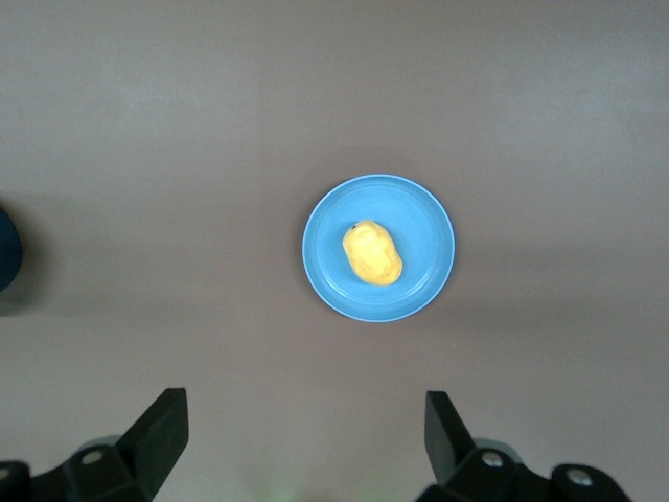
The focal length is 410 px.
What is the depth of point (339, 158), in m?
0.53
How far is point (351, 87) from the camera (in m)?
0.51
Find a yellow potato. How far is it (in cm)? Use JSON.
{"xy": [374, 260], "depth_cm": 50.7}
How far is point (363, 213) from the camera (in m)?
0.54
